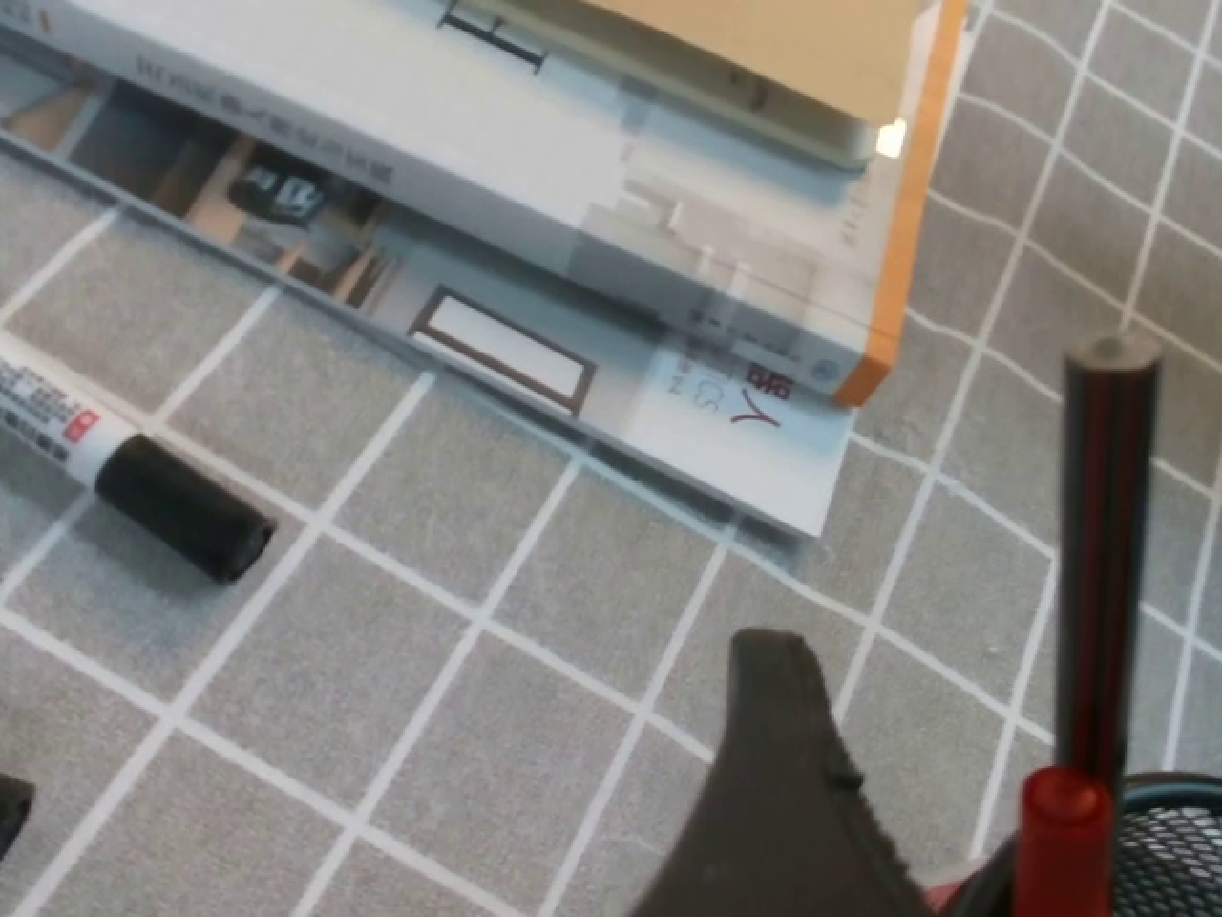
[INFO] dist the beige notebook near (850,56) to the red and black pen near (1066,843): 235 mm
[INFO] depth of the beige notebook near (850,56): 302 mm
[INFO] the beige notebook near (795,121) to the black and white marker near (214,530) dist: 176 mm
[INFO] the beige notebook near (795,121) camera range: 295 mm
